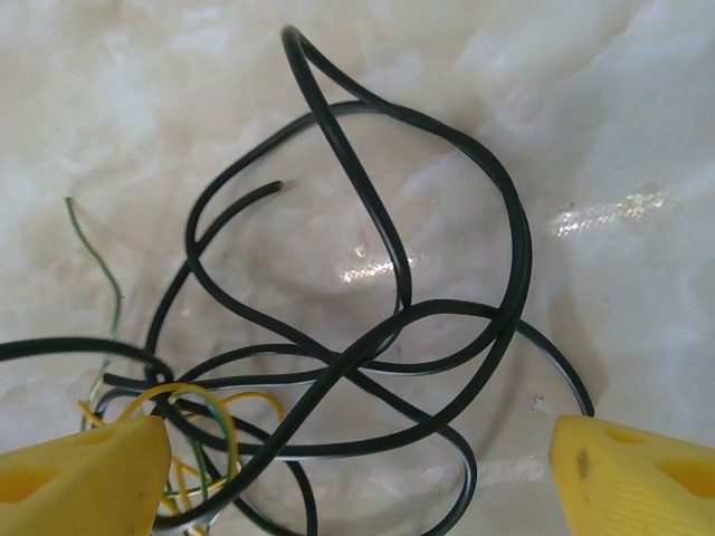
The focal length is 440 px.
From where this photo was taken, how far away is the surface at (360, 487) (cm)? 13.8 centimeters.
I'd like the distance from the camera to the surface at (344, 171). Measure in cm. 12.7 centimeters.
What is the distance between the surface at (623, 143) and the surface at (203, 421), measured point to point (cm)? 14.9 centimeters.
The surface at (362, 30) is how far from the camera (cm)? 12.1 centimeters.
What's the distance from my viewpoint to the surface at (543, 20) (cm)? 10.9 centimeters.
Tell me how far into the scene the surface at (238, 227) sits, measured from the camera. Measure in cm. 13.8 centimeters.
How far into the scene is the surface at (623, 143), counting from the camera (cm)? 10.8 centimeters.
